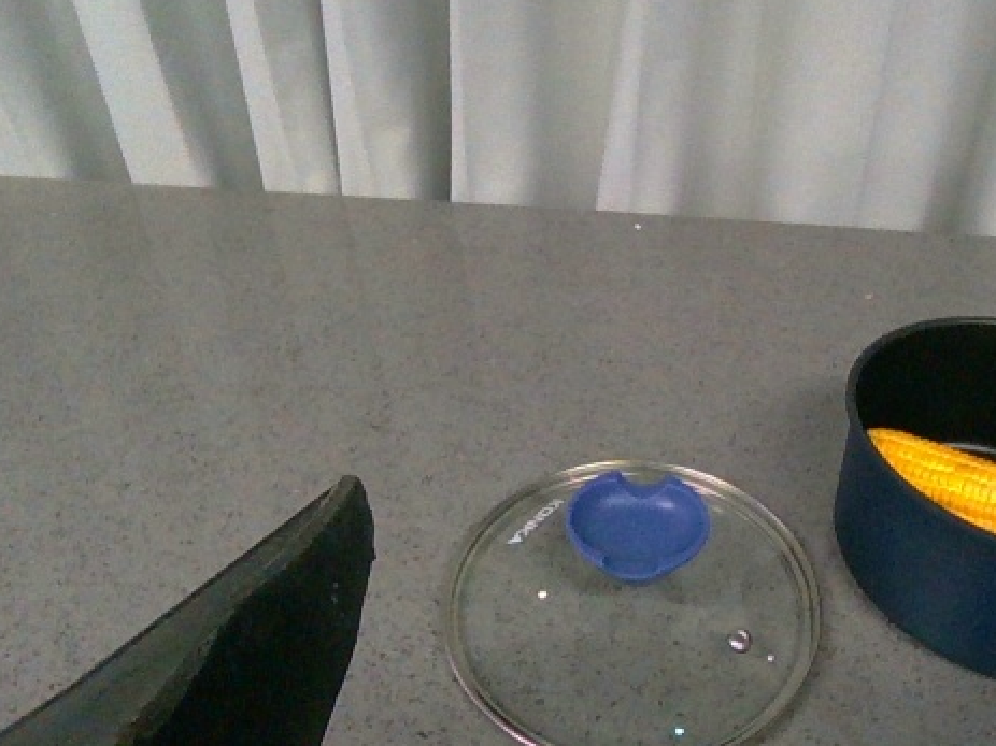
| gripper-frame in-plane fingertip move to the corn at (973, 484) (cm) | 14.1 right, 17.3 down |
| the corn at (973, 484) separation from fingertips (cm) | 30.6 |
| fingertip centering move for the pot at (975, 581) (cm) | 12.7 right, 18.2 down |
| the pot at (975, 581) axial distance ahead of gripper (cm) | 16.4 |
